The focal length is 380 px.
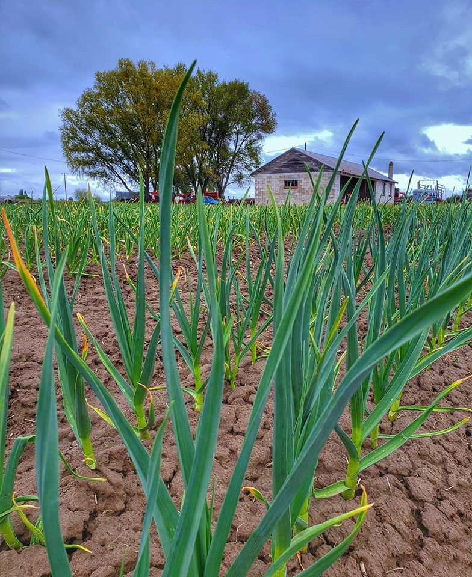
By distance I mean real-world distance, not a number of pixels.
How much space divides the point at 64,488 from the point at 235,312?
3.14ft

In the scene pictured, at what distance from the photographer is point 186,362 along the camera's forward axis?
1.00 metres

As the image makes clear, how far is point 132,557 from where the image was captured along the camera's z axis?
2.03 feet

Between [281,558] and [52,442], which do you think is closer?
[52,442]

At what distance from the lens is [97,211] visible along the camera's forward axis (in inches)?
136

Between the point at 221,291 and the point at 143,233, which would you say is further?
the point at 221,291

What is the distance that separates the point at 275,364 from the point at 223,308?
0.71 meters

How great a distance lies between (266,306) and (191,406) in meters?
1.12

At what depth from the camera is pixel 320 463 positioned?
85 cm

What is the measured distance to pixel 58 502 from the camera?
0.30 m

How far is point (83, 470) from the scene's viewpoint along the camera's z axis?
0.79 m

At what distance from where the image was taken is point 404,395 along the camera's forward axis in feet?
3.71

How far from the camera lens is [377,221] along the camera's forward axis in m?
0.82

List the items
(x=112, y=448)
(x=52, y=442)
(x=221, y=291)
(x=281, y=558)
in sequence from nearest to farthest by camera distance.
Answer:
(x=52, y=442) → (x=281, y=558) → (x=112, y=448) → (x=221, y=291)

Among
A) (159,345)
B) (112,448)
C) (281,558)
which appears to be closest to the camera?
(281,558)

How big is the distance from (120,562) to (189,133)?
76.5 feet

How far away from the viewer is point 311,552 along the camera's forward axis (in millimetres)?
646

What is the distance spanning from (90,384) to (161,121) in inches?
962

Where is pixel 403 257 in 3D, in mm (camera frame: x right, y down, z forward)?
(424, -78, 970)

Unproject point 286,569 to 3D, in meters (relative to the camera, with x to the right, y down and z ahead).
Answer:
(0.08, 0.43, 0.58)

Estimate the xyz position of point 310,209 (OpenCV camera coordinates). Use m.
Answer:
(0.10, -0.11, 0.53)

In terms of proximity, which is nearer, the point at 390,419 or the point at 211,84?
the point at 390,419

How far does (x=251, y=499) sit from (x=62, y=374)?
43 centimetres
